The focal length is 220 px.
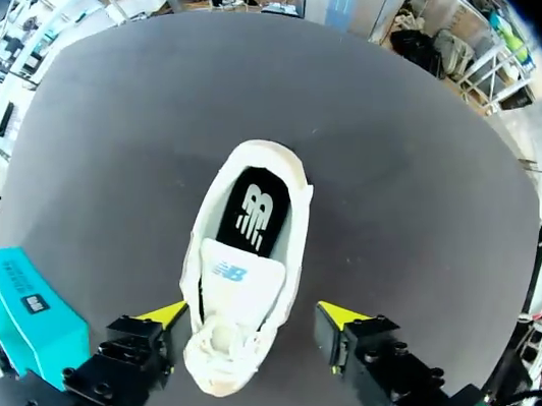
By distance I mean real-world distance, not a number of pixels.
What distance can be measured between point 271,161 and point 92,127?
362mm

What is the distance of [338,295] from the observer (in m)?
0.236

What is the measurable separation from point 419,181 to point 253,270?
0.831ft

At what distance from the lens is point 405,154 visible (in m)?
0.251

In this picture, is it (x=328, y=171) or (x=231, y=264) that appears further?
(x=328, y=171)

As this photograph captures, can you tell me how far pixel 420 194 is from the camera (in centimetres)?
24.5

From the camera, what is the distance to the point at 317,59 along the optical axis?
10.55 inches

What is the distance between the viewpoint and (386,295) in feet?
0.765

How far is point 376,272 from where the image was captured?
23.7cm

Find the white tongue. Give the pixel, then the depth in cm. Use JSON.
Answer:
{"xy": [234, 277], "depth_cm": 14.7}

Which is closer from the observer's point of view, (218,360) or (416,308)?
(218,360)

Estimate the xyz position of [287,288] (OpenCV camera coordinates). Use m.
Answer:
(0.013, 0.063, 0.151)

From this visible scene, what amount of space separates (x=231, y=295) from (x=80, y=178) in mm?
338

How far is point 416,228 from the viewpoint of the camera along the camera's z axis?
0.241m

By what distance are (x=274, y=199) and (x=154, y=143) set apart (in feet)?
0.629

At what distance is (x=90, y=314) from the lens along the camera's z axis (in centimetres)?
23.8

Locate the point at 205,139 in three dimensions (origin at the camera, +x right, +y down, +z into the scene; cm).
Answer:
(-8.2, -8.2, 25.9)

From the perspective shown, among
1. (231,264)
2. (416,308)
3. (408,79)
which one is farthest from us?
(408,79)
